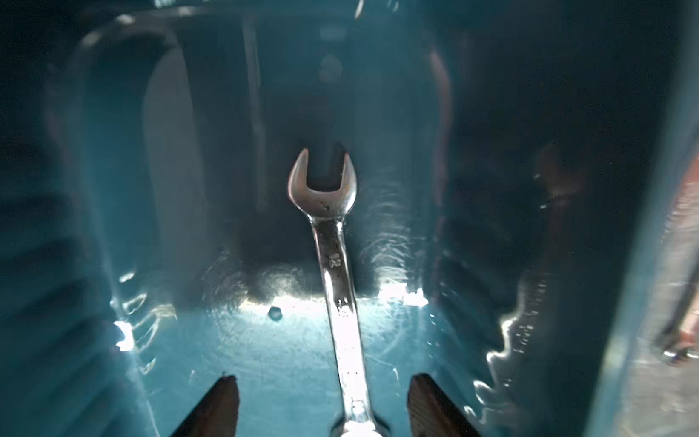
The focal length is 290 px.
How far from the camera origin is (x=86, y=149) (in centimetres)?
9.2

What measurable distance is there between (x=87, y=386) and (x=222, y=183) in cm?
8.9

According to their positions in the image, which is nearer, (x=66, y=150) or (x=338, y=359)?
(x=66, y=150)

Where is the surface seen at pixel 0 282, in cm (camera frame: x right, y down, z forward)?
(-10.0, 1.7, 7.2)

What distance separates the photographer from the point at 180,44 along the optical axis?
0.092m

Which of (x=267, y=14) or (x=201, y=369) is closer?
(x=267, y=14)

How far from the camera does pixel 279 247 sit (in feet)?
0.373

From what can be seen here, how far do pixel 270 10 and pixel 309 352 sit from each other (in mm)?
125

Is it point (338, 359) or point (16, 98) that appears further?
point (338, 359)

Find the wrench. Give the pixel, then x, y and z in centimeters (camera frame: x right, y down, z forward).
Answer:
[337,291], at (-0.6, 2.9, 12.0)

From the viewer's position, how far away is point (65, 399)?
0.295 feet

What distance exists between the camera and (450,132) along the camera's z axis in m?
0.108

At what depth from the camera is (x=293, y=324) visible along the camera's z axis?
12.3 centimetres

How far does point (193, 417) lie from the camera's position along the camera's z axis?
6.4 cm

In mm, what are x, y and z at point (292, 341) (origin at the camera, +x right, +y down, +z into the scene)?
(-26, 52, 125)

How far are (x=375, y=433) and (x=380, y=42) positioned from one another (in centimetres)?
15.9

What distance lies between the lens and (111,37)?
0.088 metres

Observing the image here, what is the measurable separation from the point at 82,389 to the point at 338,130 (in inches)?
5.17
